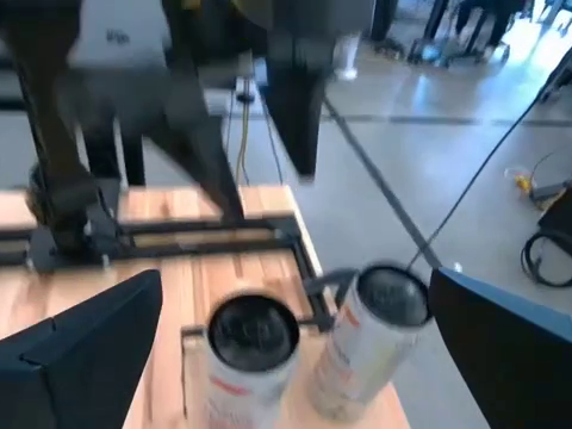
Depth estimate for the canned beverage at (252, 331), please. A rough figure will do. 22 cm
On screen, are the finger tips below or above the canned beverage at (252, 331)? Above
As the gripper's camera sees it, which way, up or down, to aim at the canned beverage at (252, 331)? Down
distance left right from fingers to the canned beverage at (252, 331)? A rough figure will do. Left 2 cm
